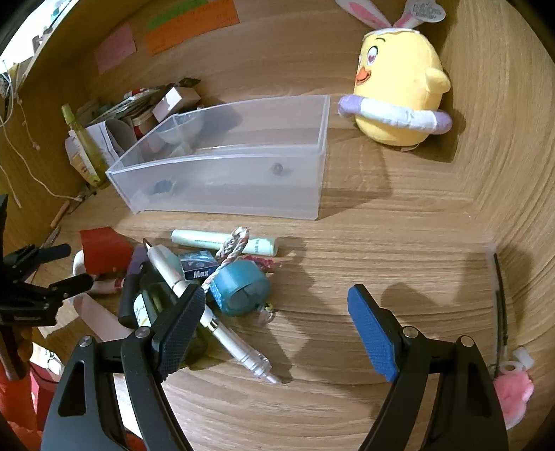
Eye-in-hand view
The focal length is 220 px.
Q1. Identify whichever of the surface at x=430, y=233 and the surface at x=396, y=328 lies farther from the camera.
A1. The surface at x=430, y=233.

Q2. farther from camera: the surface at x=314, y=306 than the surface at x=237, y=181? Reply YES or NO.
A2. NO.

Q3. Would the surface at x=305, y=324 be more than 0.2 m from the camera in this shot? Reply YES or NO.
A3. NO.

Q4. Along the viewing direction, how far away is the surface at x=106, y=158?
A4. 0.330 m.

